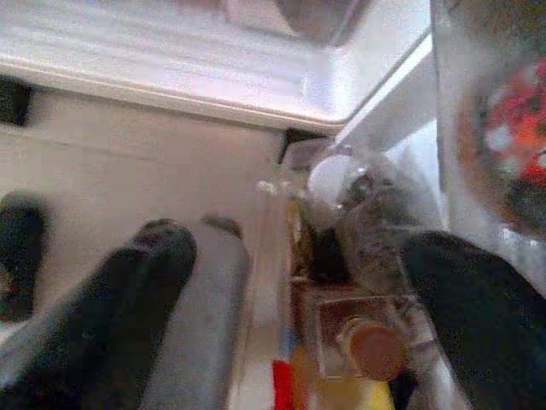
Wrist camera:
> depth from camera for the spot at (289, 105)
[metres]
about 0.514 metres
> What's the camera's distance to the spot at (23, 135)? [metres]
about 0.557 metres
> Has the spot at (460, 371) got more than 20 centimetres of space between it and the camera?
no
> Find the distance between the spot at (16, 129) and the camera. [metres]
about 0.555 metres
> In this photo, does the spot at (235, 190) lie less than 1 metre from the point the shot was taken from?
yes
